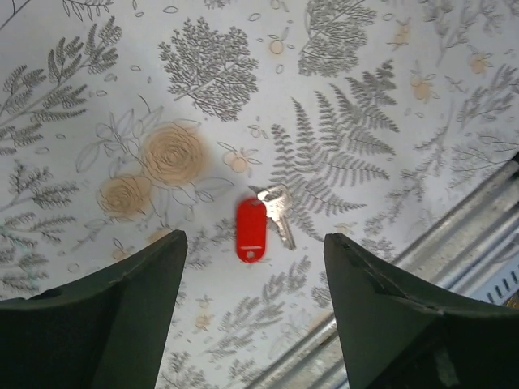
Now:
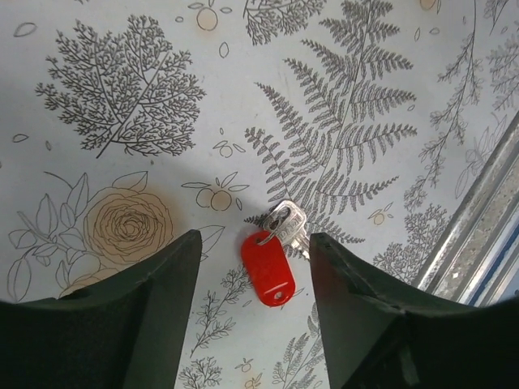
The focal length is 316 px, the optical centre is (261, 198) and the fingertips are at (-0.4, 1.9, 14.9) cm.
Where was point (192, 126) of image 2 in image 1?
[241, 107]
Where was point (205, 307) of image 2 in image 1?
[196, 239]
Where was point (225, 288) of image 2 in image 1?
[215, 231]
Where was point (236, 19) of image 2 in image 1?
[294, 54]
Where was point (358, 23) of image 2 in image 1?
[370, 88]
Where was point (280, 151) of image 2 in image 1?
[291, 149]
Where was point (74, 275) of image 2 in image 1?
[121, 172]
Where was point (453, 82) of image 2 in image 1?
[424, 154]
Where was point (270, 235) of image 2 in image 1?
[261, 205]
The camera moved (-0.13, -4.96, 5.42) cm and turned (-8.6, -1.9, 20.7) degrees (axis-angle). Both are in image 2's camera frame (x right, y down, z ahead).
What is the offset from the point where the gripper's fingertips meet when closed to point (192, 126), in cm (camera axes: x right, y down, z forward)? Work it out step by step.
Match in image 1: (241, 107)
Lens distortion: small
Corrected for the turn = (241, 107) rotated by (8.6, 1.9, -20.7) degrees = (209, 66)
Shift in y = 66 - 126 = -60 px
Pixels from centre = 66 - 198 = -132 px
Depth = (focal length * move down - pixels from centre * move ahead) / shift = (316 * (-4.96) - (-132) * 5.42) / (-60) = (-1567.36 - (-715.44)) / (-60) = -851.92 / (-60) = 14.2 cm
Right of the camera = (x - centre x) * depth / focal length = (192 - 261) * 14.2 / 316 = -3.1 cm
Down from the camera = (y - centre y) * depth / focal length = (126 - 198) * 14.2 / 316 = -3.2 cm
From the fingertips = (right, down, depth) - fingertips = (-3.1, -3.2, 14.2) - (-0.4, 1.9, 14.9) = (-2.7, -5.1, -0.7) cm
Would closing now pinch that exact spot? no
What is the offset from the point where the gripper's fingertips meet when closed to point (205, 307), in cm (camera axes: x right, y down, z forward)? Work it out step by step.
Match in image 1: (196, 239)
Lens distortion: small
Corrected for the turn = (196, 239) rotated by (8.6, 1.9, -20.7) degrees = (217, 210)
Shift in y = 210 - 307 = -97 px
Pixels from centre = 210 - 198 = 12 px
Depth = (focal length * move down - pixels from centre * move ahead) / shift = (316 * (-4.96) - 12 * 5.42) / (-97) = (-1567.36 - 65.04) / (-97) = -1632.4 / (-97) = 16.8 cm
Right of the camera = (x - centre x) * depth / focal length = (205 - 261) * 16.8 / 316 = -3.0 cm
Down from the camera = (y - centre y) * depth / focal length = (307 - 198) * 16.8 / 316 = 5.8 cm
From the fingertips = (right, down, depth) - fingertips = (-3.0, 5.8, 16.8) - (-0.4, 1.9, 14.9) = (-2.6, 3.9, 1.9) cm
Would closing now pinch that exact spot? no
